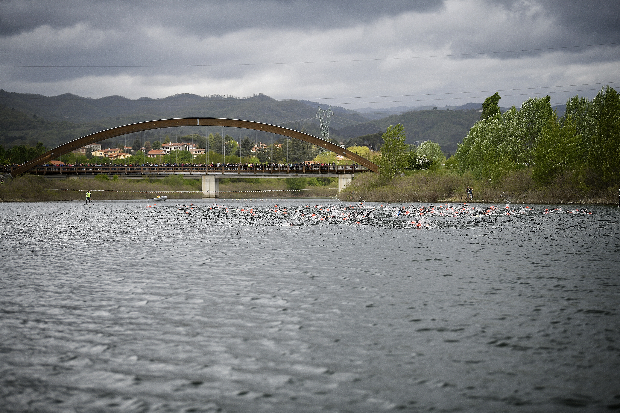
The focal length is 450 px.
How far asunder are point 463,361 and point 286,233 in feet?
66.1

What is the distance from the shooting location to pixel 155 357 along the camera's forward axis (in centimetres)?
740

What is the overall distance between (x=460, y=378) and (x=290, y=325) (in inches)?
142

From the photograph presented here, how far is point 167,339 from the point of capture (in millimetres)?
8281

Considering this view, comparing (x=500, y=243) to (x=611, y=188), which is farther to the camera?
(x=611, y=188)

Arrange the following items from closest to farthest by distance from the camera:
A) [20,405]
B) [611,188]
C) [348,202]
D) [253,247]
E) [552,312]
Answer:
[20,405] → [552,312] → [253,247] → [611,188] → [348,202]

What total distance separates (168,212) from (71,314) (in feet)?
139

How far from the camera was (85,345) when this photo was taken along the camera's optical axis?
798cm

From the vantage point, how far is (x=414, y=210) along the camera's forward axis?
168 feet

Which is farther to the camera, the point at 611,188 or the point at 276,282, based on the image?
the point at 611,188

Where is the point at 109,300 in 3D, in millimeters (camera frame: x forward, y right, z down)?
(11281, -4974, 2332)

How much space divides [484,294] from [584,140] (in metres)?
69.8

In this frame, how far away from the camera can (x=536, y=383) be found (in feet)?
20.9

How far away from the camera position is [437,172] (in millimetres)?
76000

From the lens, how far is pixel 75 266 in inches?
640

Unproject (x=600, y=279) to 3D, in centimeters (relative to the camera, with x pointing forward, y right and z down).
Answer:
(1314, 840, 211)

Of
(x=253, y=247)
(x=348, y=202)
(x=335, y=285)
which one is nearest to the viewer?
(x=335, y=285)

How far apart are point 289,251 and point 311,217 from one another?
21.0m

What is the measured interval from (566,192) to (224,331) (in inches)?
2294

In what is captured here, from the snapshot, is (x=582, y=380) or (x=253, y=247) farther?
(x=253, y=247)

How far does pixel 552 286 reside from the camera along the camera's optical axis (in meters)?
12.3

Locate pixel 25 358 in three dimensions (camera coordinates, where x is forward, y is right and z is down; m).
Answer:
(7.42, -4.65, 2.48)

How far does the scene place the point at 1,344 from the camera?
8.08 m
